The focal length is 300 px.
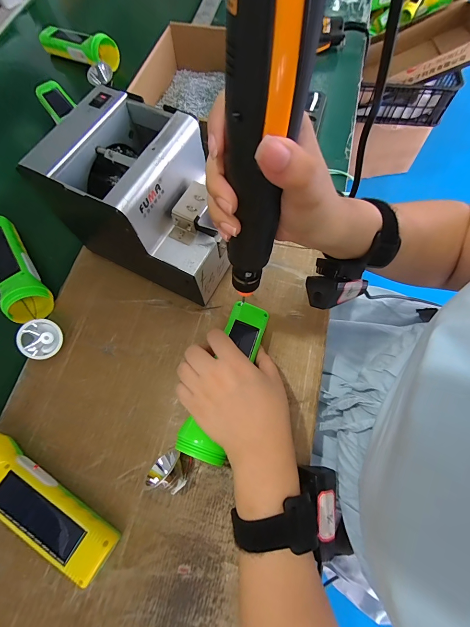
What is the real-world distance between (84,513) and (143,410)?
0.332 feet

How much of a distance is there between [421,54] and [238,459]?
4.834ft

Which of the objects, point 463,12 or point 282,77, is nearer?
point 282,77

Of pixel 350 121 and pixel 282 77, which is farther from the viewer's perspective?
pixel 350 121

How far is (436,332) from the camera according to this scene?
0.675ft

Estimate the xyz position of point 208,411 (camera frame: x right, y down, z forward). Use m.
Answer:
(-0.023, 0.085, 0.258)

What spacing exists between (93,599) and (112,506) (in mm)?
72

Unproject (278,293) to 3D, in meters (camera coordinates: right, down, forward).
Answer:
(0.054, -0.025, 0.370)

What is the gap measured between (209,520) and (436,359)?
0.25m

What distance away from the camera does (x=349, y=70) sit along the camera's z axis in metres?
0.53

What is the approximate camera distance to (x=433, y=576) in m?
0.14

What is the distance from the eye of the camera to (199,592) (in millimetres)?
269

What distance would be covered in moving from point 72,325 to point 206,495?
0.819ft

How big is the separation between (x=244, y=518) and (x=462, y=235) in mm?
325

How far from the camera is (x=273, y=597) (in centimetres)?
20.8

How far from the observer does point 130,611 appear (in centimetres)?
26.6

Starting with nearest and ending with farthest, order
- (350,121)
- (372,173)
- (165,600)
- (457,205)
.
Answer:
(165,600)
(457,205)
(350,121)
(372,173)

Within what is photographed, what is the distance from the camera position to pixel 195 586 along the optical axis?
271 millimetres

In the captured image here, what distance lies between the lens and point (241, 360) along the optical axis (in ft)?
0.90

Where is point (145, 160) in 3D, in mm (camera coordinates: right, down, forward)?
(-79, -135, 263)

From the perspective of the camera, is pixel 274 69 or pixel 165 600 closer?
pixel 274 69

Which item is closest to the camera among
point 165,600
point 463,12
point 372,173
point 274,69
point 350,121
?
point 274,69

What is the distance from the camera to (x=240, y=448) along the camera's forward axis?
0.796 ft
